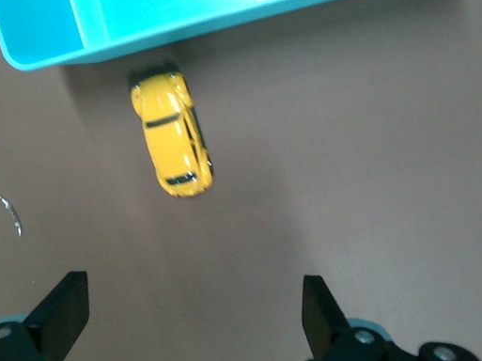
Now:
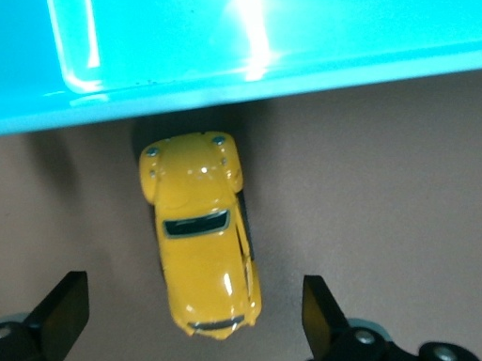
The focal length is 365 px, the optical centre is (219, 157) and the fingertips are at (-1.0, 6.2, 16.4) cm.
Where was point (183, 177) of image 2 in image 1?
[154, 97]
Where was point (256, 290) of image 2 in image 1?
[205, 162]
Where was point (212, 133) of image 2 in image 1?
[169, 72]
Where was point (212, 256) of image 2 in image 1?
[172, 137]
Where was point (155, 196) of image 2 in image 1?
[140, 110]
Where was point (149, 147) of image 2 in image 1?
[136, 84]
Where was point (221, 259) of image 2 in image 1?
[177, 138]
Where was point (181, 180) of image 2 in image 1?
[153, 99]
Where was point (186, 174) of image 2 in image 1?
[155, 95]
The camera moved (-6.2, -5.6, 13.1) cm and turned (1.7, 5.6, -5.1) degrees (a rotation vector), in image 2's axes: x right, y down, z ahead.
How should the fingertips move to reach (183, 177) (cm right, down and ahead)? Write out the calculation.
In image 1: (154, 97)
Lens distortion: small
With the camera's turn undone = (154, 97) rotated by (-1.7, -5.6, 5.1) degrees = (122, 100)
Disparity in y = 100 - 177 = -77 px
Pixels from centre = 100 - 157 = -57 px
Depth = (focal length · move down - pixels from centre · move ahead) / disparity = (365 · (-5.6) - (-57) · 13.1) / (-77) = (-2044 - (-746.7)) / (-77) = -1297.3 / (-77) = 16.8 cm
Right of the camera = (x - centre x) · depth / focal length = (183 - 219) · 16.8 / 365 = -1.7 cm
Down from the camera = (y - centre y) · depth / focal length = (177 - 157) · 16.8 / 365 = 0.9 cm
Offset = (right, down, depth) - fingertips = (-1.7, 0.9, 16.8) - (-1.0, 6.2, 16.4) = (-0.7, -5.3, 0.4) cm
Between the fingers? no
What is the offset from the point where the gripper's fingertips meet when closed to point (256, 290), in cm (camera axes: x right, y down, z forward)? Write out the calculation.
In image 1: (205, 162)
Lens distortion: small
With the camera's turn undone = (205, 162) rotated by (-1.7, -5.6, 5.1) degrees = (168, 170)
Disparity in y = 170 - 290 = -120 px
Pixels from centre = 170 - 157 = 13 px
Depth = (focal length · move down - pixels from centre · move ahead) / disparity = (365 · (-5.6) - 13 · 13.1) / (-120) = (-2044 - 170.3) / (-120) = -2214.3 / (-120) = 18.5 cm
Right of the camera = (x - centre x) · depth / focal length = (256 - 219) · 18.5 / 365 = 1.9 cm
Down from the camera = (y - centre y) · depth / focal length = (290 - 157) · 18.5 / 365 = 6.7 cm
Offset = (right, down, depth) - fingertips = (1.9, 6.7, 18.5) - (-1.0, 6.2, 16.4) = (2.9, 0.5, 2.1) cm
Between the fingers? no
